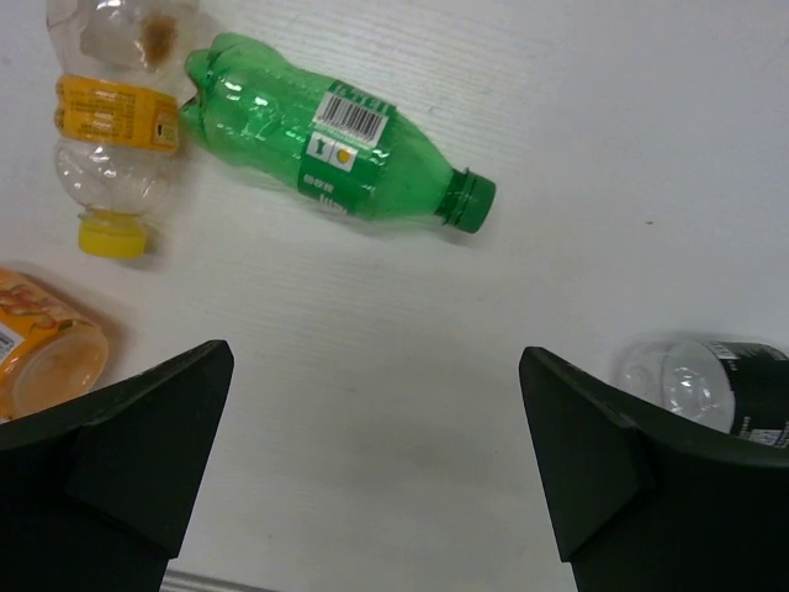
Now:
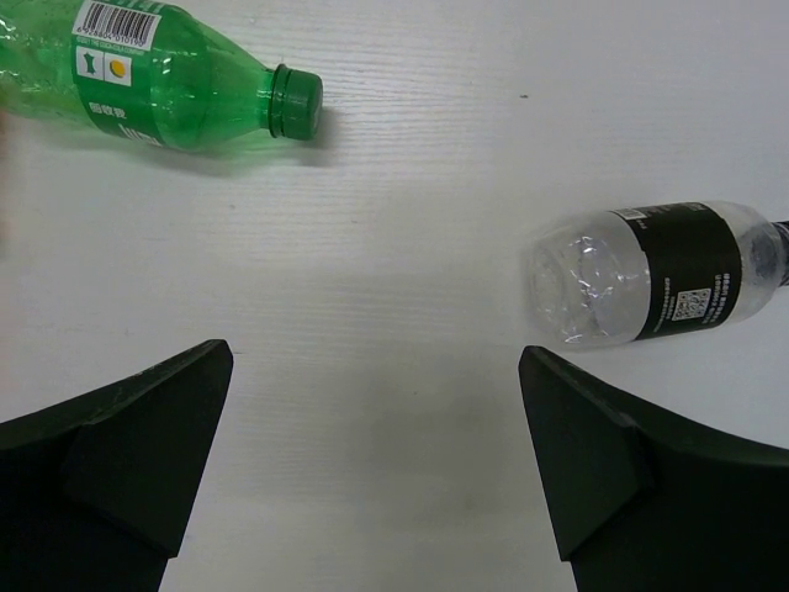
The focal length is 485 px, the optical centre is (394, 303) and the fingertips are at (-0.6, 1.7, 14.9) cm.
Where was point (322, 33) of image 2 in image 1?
[491, 134]
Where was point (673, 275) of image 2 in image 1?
[753, 414]
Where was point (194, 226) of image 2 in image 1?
[339, 275]
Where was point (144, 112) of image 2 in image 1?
[351, 192]
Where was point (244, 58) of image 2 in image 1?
[440, 160]
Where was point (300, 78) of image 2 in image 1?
[481, 183]
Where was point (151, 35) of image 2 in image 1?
[378, 133]
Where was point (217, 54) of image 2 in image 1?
[423, 155]
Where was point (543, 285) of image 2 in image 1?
[626, 383]
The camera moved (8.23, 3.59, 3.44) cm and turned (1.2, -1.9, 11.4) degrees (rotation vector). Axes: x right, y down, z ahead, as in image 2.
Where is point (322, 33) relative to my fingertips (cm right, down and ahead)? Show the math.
In image 1: (491, 134)
Lens distortion: small
With the camera's turn undone = (491, 134) rotated by (-1.2, 1.9, -11.4) degrees = (473, 127)
Shift in x = 473 − 322 = 151 px
Pixels from centre = 473 − 394 = 79 px
Depth = (focal length × move right − pixels from centre × move ahead) / shift = (485 × 8.23 − 79 × 3.44) / 151 = (3991.55 − 271.76) / 151 = 3719.79 / 151 = 24.6 cm
Right of the camera = (x − centre x) × depth / focal length = (322 − 394) × 24.6 / 485 = -3.7 cm
Down from the camera = (y − centre y) × depth / focal length = (33 − 303) × 24.6 / 485 = -13.7 cm
Offset = (right, down, depth) − fingertips = (-3.7, -13.7, 24.6) − (-0.6, 1.7, 14.9) = (-3.1, -15.4, 9.7) cm
If I closed now, would that point be between the fingertips? no
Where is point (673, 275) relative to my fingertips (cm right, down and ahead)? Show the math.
In image 1: (753, 414)
Lens distortion: small
With the camera's turn undone = (753, 414) rotated by (-1.2, 1.9, -11.4) degrees = (796, 351)
Shift in x = 796 − 673 = 123 px
Pixels from centre = 796 − 394 = 402 px
Depth = (focal length × move right − pixels from centre × move ahead) / shift = (485 × 8.23 − 402 × 3.44) / 123 = (3991.55 − 1382.88) / 123 = 2608.67 / 123 = 21.2 cm
Right of the camera = (x − centre x) × depth / focal length = (673 − 394) × 21.2 / 485 = 12.2 cm
Down from the camera = (y − centre y) × depth / focal length = (275 − 303) × 21.2 / 485 = -1.2 cm
Offset = (right, down, depth) − fingertips = (12.2, -1.2, 21.2) − (-0.6, 1.7, 14.9) = (12.8, -2.9, 6.3) cm
If I closed now, would that point be between the fingertips? no
